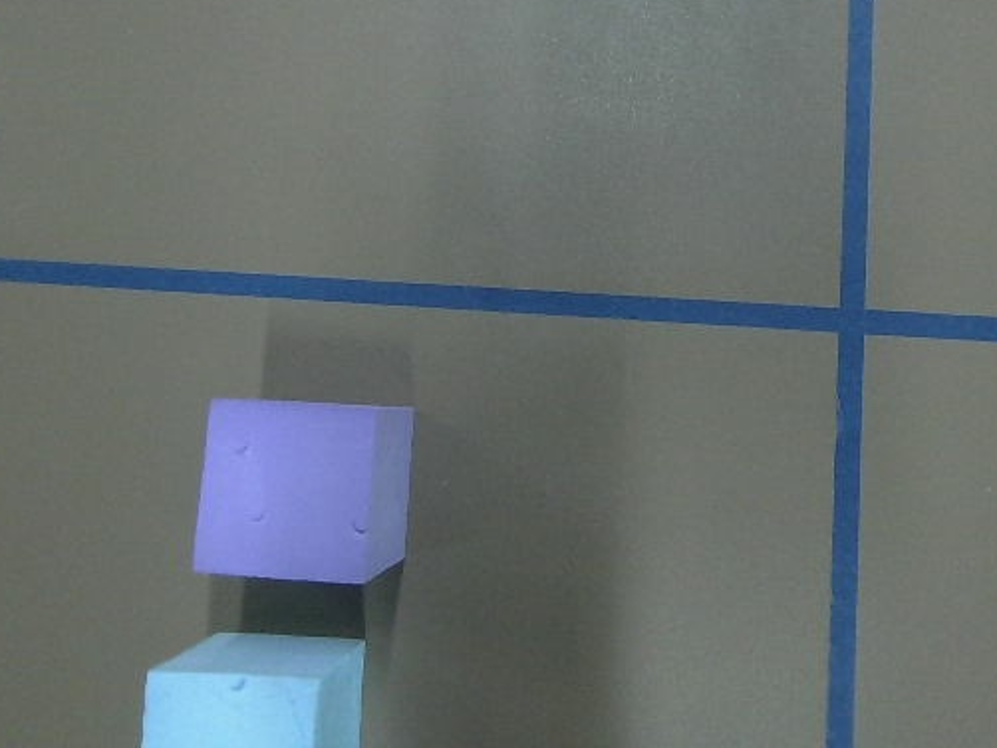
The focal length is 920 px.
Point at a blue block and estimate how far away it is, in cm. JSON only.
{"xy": [239, 689], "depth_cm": 30.7}
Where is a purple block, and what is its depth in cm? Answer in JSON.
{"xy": [304, 481], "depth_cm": 31.7}
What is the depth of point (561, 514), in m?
0.365
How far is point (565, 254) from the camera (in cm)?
38.1
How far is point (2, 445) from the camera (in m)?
0.390
